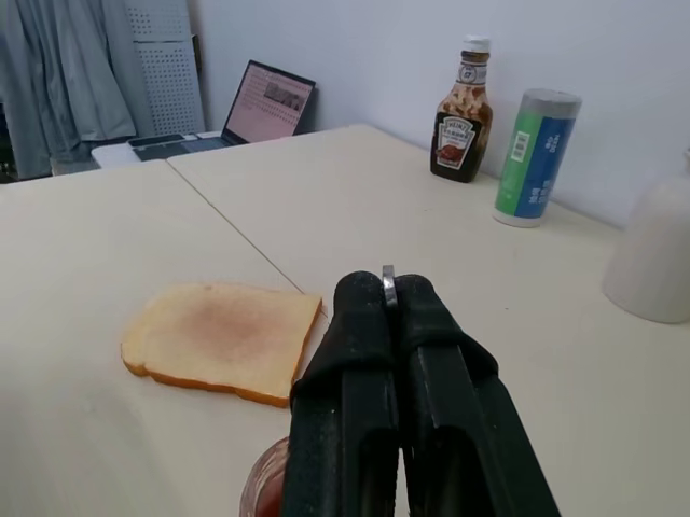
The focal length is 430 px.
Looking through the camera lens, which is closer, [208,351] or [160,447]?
[160,447]

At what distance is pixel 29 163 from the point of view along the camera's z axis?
1.274 meters

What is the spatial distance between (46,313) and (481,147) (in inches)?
21.30

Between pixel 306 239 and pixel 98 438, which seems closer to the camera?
pixel 98 438

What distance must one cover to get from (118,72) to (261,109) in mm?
571

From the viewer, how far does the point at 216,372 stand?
294 mm

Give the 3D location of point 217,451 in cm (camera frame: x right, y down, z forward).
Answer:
(-7.4, 11.7, 25.4)

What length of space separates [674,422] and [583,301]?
0.436 ft

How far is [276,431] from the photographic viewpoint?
0.269 meters

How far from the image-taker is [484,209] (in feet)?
1.820

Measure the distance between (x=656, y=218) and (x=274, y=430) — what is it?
0.346m

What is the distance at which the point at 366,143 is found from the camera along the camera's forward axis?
0.757 metres

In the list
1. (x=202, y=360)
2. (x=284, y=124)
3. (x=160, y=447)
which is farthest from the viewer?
(x=284, y=124)

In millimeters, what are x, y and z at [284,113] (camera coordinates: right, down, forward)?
(-134, -345, 1017)

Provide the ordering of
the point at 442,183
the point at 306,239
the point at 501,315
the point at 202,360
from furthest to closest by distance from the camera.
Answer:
the point at 442,183, the point at 306,239, the point at 501,315, the point at 202,360

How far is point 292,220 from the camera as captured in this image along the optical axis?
1.648 ft

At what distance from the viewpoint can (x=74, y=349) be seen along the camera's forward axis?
12.41 inches

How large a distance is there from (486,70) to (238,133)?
0.748 metres

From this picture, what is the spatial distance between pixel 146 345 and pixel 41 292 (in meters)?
0.138

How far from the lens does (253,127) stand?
1116mm

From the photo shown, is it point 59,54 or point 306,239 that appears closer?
point 306,239

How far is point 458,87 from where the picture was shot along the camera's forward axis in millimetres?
578

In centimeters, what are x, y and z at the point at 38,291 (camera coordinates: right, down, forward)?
(-26.5, 3.0, 37.0)
